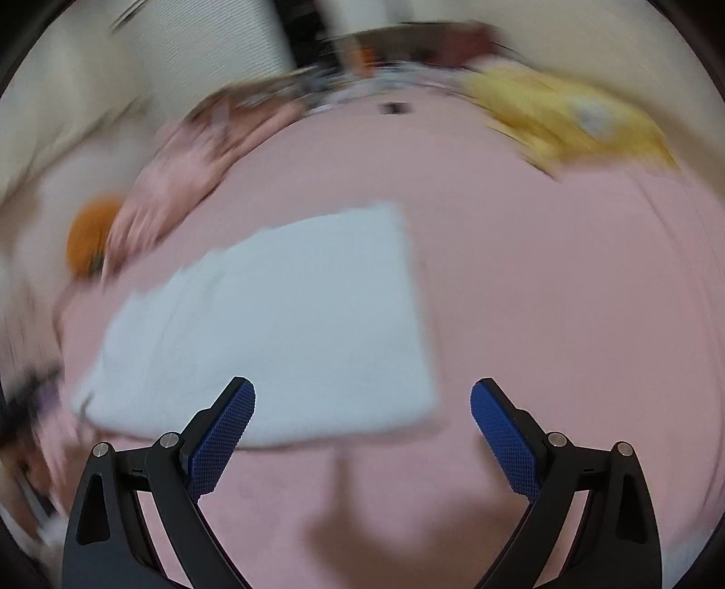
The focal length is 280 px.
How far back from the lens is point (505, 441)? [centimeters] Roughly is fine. 8
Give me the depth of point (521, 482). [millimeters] 63
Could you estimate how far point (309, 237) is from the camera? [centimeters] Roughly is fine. 34
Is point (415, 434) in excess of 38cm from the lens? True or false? false
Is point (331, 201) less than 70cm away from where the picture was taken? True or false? true
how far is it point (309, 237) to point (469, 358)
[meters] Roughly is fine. 0.24
